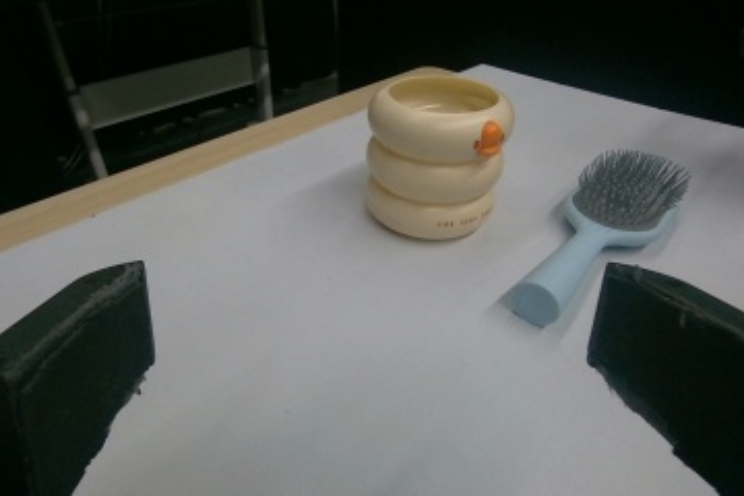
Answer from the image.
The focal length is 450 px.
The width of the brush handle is 0.025 metres.
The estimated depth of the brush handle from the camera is 0.264 metres.
